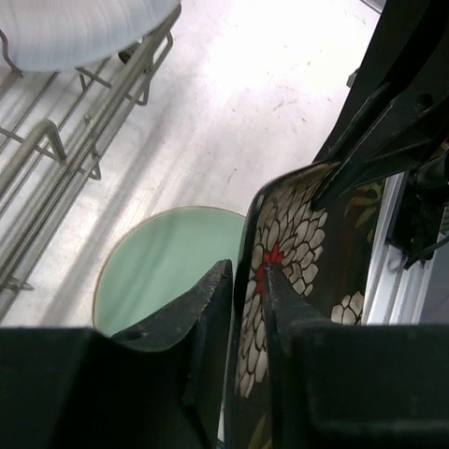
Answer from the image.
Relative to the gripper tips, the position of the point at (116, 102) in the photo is higher.
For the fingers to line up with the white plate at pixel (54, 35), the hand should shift 157 mm to the left.
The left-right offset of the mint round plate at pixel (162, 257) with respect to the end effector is 93 mm to the left.
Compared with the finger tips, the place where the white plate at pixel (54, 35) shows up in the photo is higher.
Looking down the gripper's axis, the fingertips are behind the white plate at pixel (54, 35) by 213 mm.
